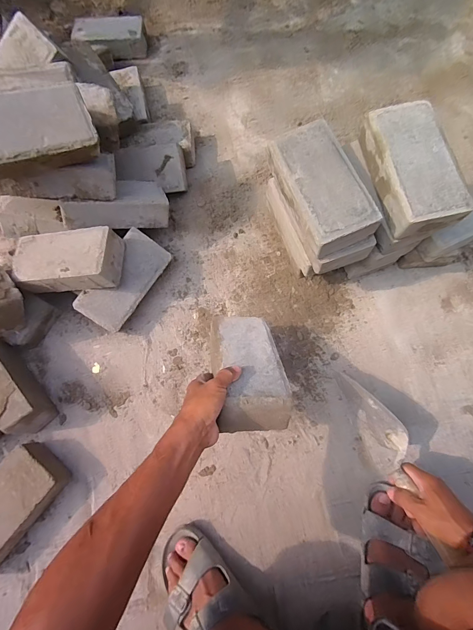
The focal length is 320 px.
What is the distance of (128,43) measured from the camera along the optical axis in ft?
2.977

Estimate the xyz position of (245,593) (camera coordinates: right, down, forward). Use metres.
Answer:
(0.015, 0.459, 0.535)

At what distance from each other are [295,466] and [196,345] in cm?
31.0

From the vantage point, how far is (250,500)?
23.29 inches

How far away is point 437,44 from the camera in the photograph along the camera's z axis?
0.858 metres

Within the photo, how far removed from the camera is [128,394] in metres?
0.676

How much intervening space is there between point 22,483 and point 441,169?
2.840 feet

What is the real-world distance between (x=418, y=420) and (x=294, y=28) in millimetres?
1128

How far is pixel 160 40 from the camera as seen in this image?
0.962 metres

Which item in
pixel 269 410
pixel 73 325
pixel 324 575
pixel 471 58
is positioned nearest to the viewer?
pixel 269 410

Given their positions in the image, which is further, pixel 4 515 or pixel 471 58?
pixel 471 58

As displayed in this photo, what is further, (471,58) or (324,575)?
(471,58)

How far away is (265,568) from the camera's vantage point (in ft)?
1.803

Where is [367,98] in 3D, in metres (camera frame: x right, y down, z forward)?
(0.347, -0.575, 0.823)

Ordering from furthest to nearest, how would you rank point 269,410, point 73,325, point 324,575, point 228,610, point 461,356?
1. point 73,325
2. point 461,356
3. point 324,575
4. point 228,610
5. point 269,410

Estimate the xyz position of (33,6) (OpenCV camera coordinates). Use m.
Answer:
(-0.640, -0.976, 0.981)

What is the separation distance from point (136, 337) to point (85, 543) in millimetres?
461

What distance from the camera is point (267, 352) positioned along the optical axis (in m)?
0.521

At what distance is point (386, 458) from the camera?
1.935 ft

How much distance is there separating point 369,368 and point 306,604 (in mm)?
413

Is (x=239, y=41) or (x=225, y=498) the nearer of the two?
(x=225, y=498)

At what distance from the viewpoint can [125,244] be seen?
65.8 cm

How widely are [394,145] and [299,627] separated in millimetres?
774
